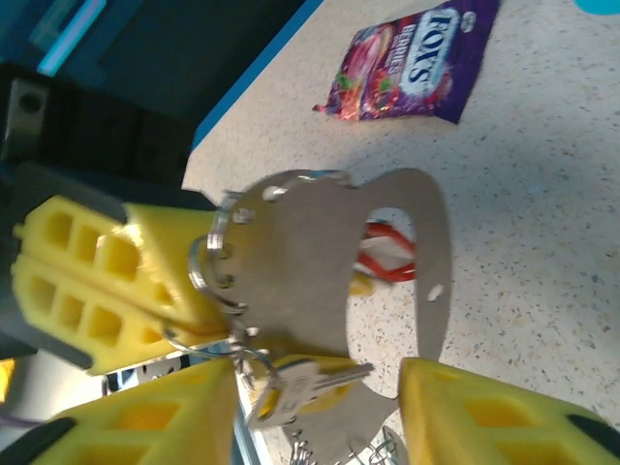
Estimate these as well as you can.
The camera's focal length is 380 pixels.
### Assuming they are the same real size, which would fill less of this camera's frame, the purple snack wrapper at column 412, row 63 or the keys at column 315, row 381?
the purple snack wrapper

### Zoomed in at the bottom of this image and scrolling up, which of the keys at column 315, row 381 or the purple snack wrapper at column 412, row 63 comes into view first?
the keys

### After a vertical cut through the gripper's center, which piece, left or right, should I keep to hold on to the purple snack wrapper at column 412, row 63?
right

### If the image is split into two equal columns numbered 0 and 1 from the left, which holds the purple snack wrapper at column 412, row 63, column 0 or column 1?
column 1

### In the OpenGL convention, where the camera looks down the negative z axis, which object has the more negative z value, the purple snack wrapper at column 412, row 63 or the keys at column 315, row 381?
the purple snack wrapper

